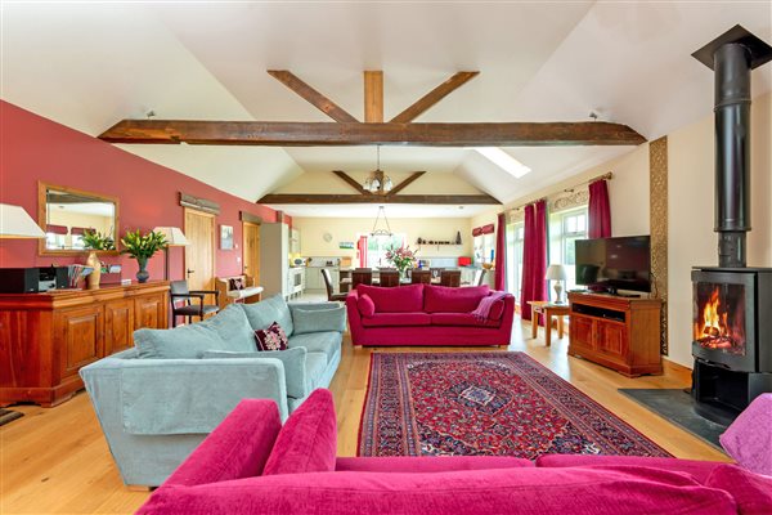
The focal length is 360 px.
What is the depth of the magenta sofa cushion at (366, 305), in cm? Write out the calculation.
Edge pixels: (366, 293), (366, 317)
Physical span ≈ 31.6 cm
Apparent span = 317 − 293 = 24 px
Distance = focal length × physical span / apparent span = 360 × 31.6 / 24 = 474.0 cm
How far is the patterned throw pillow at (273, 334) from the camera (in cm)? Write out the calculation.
Edge pixels: (254, 336), (286, 336)
Physical span ≈ 27.0 cm
Apparent span = 286 − 254 = 32 px
Distance = focal length × physical span / apparent span = 360 × 27.0 / 32 = 303.8 cm
